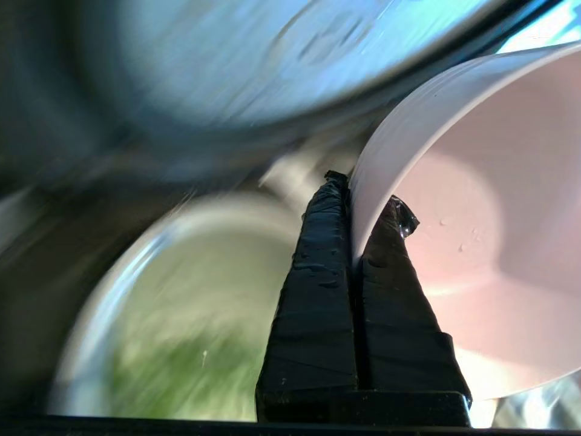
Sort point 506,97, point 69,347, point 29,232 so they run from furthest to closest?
point 69,347 → point 29,232 → point 506,97

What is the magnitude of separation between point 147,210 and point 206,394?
169mm

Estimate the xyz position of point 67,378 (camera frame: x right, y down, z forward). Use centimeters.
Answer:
(-15.1, 10.9, 26.9)

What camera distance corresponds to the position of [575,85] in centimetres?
13.7

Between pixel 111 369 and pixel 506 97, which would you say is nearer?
pixel 506 97

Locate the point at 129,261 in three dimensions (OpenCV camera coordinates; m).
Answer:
(-0.106, 0.029, 0.263)

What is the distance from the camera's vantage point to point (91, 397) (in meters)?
0.28

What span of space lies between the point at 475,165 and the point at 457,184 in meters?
0.01

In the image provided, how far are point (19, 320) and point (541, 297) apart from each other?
0.28 meters

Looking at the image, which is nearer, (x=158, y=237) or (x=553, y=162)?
(x=553, y=162)

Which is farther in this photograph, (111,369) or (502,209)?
(111,369)

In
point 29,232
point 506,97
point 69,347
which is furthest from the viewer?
point 69,347

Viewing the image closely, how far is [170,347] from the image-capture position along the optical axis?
328 millimetres

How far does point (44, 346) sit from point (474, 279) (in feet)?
0.86

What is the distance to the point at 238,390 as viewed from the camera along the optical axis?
326 mm

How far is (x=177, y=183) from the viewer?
251 mm

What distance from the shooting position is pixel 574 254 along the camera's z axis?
0.17m

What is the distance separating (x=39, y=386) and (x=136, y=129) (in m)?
0.17

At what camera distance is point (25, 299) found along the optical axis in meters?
0.22

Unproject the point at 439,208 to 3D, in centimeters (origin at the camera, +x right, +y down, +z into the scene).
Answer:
(6.8, -0.4, 17.4)

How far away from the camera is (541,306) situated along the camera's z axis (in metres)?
0.18

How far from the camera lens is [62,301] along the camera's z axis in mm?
245

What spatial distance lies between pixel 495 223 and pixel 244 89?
15.0 cm
